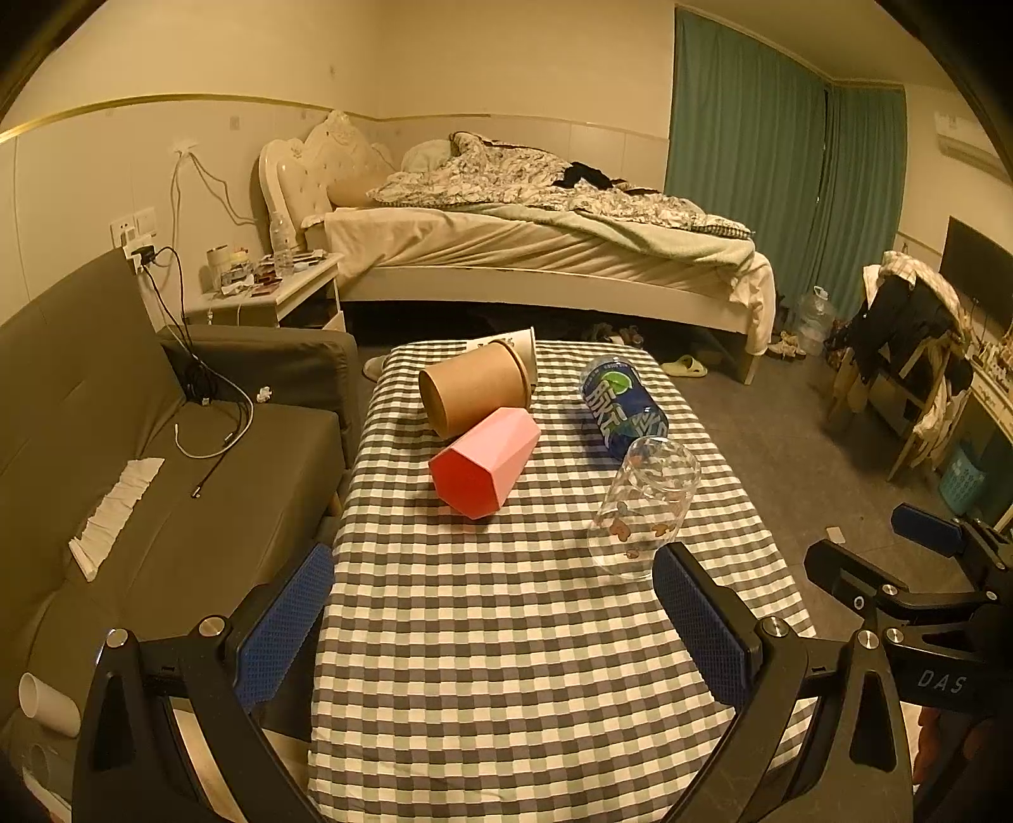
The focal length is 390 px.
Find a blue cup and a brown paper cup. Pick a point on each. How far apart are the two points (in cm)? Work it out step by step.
Blue cup: pixel (624, 405), depth ≈ 35.1 cm
Brown paper cup: pixel (475, 390), depth ≈ 35.7 cm
Gap across the image ≈ 14.0 cm
Depth gap = 35.7 - 35.1 = 0.6 cm
Total distance = √(gap across the image² + depth gap²) = √(14.0² + 0.6²) = 14.0 cm
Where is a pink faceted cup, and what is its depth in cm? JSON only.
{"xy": [484, 460], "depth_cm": 28.8}
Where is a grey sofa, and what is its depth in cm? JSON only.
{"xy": [248, 496], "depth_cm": 56.9}
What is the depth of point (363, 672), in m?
0.210
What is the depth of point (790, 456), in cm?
117.0
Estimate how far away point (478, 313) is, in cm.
178.6
